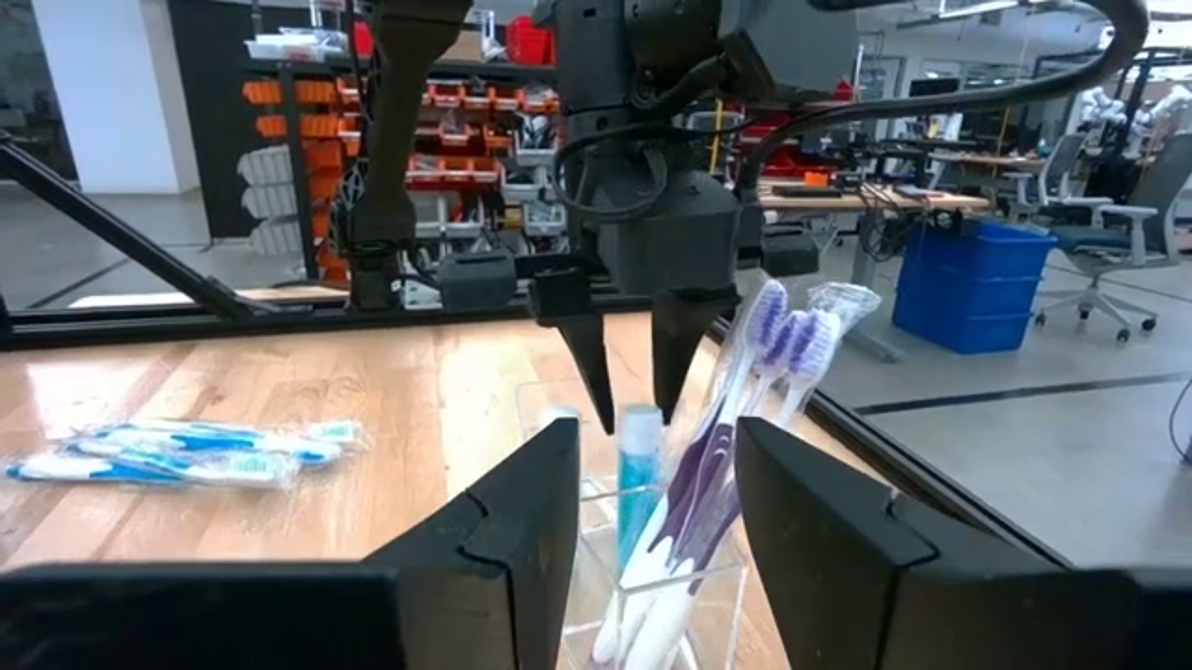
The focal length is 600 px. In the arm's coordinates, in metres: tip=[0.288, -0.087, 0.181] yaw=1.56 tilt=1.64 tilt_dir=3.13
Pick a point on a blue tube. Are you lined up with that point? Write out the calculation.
Blue tube: at (636, 464)
Going straight down, the gripper lands: below the picture
Offset right in the picture ≈ 0.010 m
Offset up in the picture ≈ 0.158 m
Picture right, in the arm's axes = (cos(yaw), sin(yaw)) = (cos(1.56), sin(1.56)) = (0.011, 1.000)
Picture up, in the arm's axes = (-sin(yaw), cos(yaw)) = (-1.000, 0.011)
Move = offset right × picture right + offset up × picture up = 0.010 × (0.011, 1.000) + 0.158 × (-1.000, 0.011) = (-0.158, 0.012) m
Target = tip + move = (0.288, -0.087) + (-0.158, 0.012) = (0.130, -0.075) m
Distance to move = √((-0.158)² + 0.012²) = 0.158 m
Lined up (within 0.02 m)? 0.158 ≥ 0.02, so no
